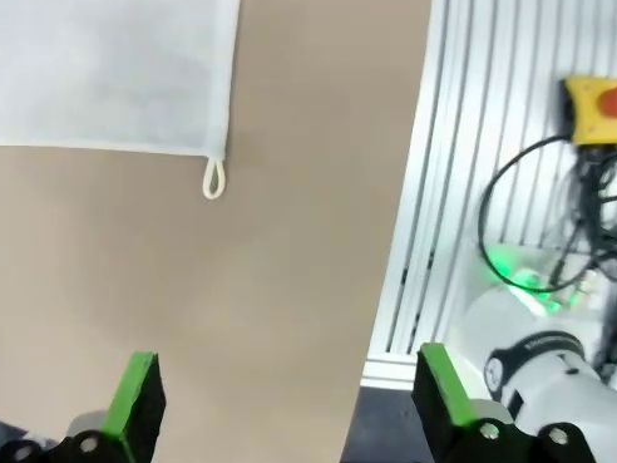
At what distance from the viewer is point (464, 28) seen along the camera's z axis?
478mm

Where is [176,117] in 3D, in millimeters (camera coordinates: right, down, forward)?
(-116, -101, 382)

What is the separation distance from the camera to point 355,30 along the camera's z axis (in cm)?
35.7

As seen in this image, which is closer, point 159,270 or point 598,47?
point 159,270

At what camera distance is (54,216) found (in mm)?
412

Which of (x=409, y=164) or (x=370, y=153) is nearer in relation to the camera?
(x=370, y=153)

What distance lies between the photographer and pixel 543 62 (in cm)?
48.6

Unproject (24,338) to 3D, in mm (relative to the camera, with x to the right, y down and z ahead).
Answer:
(-338, 128, 460)

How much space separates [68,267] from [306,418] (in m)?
0.306

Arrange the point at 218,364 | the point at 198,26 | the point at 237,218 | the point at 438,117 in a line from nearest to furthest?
the point at 198,26, the point at 237,218, the point at 218,364, the point at 438,117

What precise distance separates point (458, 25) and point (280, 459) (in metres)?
0.556

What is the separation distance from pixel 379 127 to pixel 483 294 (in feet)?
0.987

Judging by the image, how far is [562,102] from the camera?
50.0cm

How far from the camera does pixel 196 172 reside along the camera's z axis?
39.7 cm

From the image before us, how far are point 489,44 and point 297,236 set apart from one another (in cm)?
32.8

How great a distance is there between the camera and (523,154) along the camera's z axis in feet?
1.705

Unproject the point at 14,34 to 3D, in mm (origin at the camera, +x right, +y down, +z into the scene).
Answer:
(-288, -196, 354)

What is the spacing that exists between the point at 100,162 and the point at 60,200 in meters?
0.062

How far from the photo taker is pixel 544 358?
1.388 ft

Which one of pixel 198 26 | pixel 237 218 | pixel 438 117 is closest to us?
pixel 198 26

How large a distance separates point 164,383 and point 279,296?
6.78 inches

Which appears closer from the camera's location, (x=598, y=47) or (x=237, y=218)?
(x=237, y=218)

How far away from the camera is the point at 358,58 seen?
0.364 meters
